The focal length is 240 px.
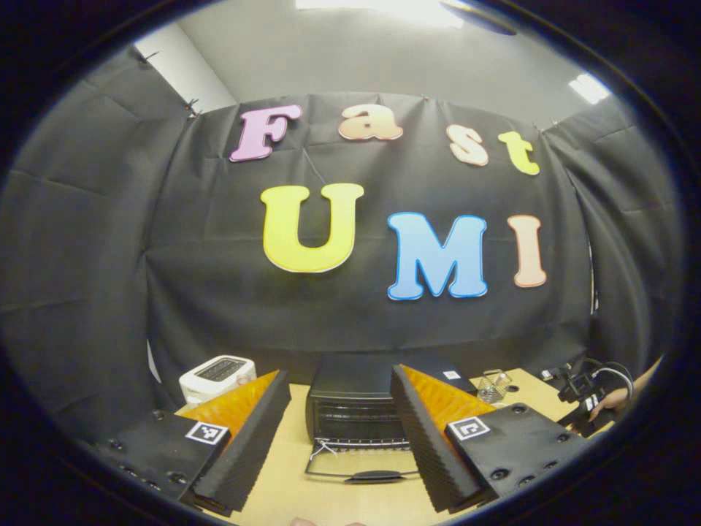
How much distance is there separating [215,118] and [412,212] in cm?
105.4

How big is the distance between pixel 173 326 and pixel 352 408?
0.738 metres

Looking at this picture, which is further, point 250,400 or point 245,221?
point 245,221

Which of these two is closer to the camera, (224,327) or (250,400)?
(250,400)

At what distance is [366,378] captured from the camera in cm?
45.1

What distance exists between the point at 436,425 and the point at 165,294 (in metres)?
0.950

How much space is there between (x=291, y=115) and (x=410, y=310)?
1005mm

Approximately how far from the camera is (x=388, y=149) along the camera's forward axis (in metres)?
0.771

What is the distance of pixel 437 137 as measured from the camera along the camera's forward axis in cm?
77.4

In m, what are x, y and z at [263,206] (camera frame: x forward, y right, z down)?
(0.754, -0.301, -0.227)

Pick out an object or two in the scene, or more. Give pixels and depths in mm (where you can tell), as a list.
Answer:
- electric oven (356, 409): 386 mm
- bench (282, 482)

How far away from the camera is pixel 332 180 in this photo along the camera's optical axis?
769mm

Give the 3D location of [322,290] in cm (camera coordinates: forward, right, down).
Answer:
(72.7, -8.8, 9.8)

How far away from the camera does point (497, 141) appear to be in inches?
30.23

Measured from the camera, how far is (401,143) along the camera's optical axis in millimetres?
772

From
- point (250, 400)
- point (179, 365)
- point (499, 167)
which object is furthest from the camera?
point (499, 167)

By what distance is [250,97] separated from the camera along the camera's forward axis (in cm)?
167.8

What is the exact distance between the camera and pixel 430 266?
739 millimetres
